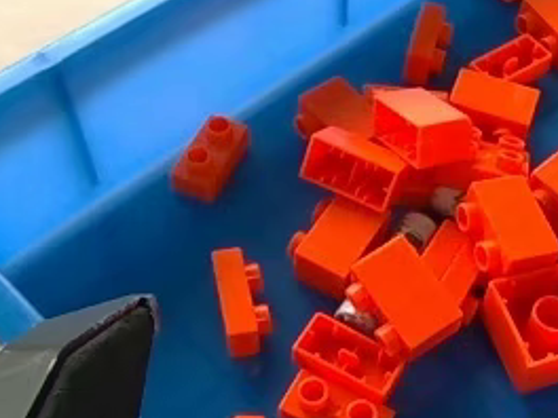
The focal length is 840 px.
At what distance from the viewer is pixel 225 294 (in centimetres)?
23.6

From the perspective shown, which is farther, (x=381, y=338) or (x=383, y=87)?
(x=383, y=87)

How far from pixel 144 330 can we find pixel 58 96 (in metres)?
0.153

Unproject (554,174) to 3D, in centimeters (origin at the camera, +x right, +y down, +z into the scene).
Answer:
(8.2, -1.0, 24.3)

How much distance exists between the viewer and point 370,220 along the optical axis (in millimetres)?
250

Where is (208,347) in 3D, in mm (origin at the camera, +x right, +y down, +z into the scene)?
(-20, 40, 240)

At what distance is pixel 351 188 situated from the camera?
25.2 cm

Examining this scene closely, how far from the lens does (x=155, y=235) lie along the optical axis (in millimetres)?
264

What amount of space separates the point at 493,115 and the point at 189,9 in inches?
4.07

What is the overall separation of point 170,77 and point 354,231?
0.240 ft

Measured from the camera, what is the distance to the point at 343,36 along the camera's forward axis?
0.310 m

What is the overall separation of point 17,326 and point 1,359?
0.108m

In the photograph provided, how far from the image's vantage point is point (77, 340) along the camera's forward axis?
3.26 inches

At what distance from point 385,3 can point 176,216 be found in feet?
0.389

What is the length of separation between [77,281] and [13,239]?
2.2 centimetres

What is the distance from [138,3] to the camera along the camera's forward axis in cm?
24.6

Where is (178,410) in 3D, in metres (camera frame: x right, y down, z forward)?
(-0.027, 0.056, 0.227)

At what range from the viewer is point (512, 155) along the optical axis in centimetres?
25.9

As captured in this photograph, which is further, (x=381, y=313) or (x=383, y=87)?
(x=383, y=87)

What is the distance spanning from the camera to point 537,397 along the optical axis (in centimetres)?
22.7
